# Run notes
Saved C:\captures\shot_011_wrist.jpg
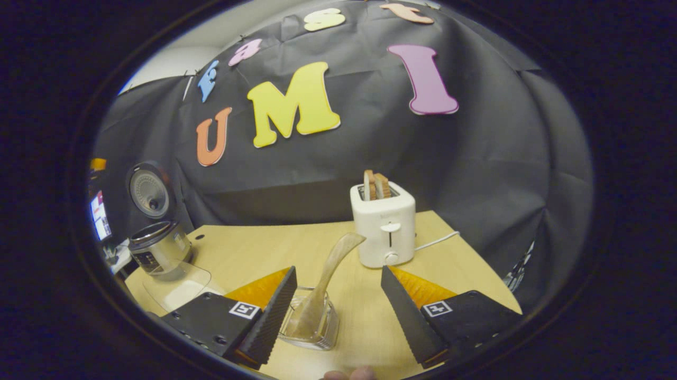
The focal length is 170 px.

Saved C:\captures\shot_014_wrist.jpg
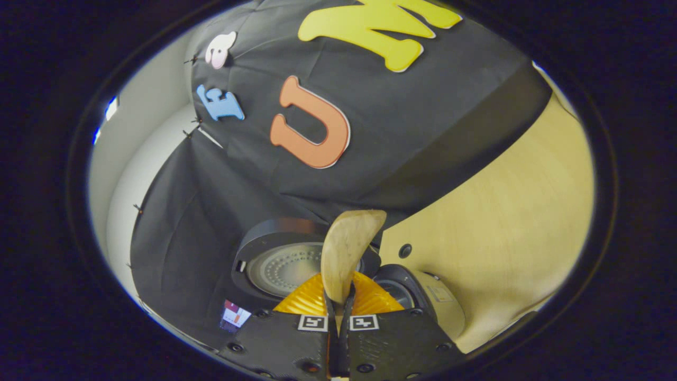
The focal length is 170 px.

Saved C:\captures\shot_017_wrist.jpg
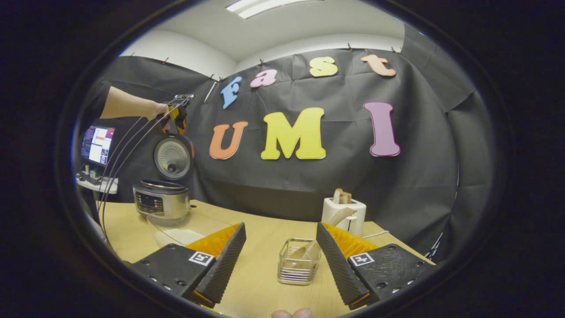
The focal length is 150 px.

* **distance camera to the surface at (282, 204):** 29 inches.
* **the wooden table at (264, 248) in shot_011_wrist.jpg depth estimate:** 20 inches.
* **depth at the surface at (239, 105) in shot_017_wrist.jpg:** 39 inches.
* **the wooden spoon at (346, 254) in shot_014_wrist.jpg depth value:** 4 inches.
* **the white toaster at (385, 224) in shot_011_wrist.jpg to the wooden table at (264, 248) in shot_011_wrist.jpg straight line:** 15 inches.
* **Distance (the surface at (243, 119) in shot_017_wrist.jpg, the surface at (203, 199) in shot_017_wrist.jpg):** 29 inches.
